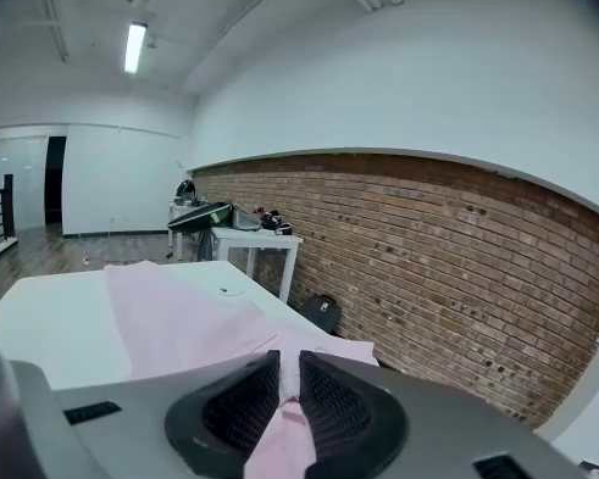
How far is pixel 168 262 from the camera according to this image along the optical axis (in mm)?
2120

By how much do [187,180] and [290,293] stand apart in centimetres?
230.2

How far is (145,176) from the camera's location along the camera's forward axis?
2935mm

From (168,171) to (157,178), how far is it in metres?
0.268

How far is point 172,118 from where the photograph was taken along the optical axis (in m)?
2.958

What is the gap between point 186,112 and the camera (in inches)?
121.81

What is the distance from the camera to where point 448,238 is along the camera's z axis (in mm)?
872

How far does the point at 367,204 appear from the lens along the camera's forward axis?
46.88 inches

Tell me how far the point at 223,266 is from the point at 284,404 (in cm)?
43.9

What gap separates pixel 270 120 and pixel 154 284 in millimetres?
1814

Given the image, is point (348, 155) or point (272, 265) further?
point (272, 265)

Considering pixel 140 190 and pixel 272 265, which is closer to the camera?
pixel 272 265

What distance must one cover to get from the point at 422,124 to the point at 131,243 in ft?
13.287

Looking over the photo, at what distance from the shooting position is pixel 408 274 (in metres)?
1.009

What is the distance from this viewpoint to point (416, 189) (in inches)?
38.93

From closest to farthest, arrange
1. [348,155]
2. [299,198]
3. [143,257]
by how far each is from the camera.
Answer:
[348,155] < [299,198] < [143,257]

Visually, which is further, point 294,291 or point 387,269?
point 294,291

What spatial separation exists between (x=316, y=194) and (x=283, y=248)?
1.746 feet

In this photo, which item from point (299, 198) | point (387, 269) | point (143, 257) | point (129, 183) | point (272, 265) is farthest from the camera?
point (129, 183)

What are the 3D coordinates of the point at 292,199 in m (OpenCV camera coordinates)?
(-0.063, -0.359, 1.630)

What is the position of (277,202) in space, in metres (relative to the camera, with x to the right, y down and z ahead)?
(-0.208, -0.354, 1.758)

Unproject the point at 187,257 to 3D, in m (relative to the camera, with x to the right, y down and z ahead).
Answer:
(-1.631, 0.235, 2.395)

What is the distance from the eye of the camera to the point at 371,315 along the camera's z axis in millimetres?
1139
